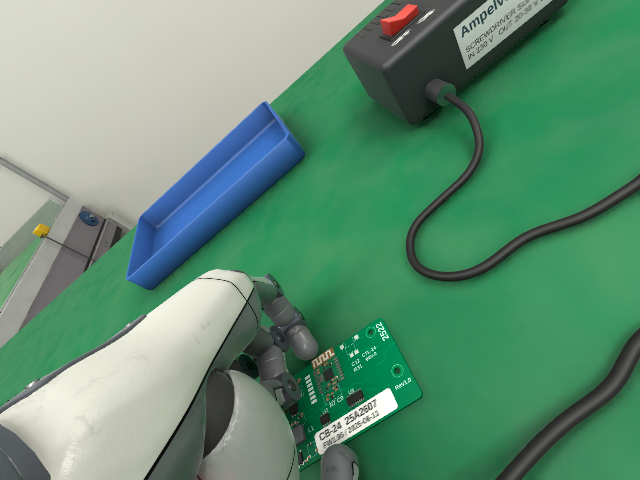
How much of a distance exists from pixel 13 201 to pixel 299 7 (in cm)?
113.4

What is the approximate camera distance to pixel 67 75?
949mm

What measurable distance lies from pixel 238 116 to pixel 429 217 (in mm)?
1093

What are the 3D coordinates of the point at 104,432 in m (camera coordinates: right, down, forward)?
(-0.040, 0.036, 0.062)

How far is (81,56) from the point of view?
932 millimetres

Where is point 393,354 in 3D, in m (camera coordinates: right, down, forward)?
(0.036, 0.057, 0.163)

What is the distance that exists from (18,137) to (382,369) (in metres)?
1.32

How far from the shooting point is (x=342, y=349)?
0.18 meters

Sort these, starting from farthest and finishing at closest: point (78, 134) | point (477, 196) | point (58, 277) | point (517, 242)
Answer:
point (78, 134)
point (58, 277)
point (477, 196)
point (517, 242)

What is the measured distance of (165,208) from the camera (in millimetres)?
444

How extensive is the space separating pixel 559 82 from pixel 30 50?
1235 mm

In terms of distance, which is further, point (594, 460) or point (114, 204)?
point (114, 204)

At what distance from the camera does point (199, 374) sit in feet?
0.28

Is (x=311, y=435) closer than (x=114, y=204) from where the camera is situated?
Yes

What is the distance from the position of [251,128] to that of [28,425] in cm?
39.9

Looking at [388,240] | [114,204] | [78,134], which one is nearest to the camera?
[388,240]

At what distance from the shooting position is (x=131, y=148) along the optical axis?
1113mm

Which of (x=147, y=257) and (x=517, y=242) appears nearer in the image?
(x=517, y=242)

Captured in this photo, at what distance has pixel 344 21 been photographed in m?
1.06

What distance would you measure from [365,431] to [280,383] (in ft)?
0.15

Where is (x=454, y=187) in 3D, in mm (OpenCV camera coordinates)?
(79, -31, 194)

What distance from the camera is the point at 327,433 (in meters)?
0.16

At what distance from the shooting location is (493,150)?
198mm
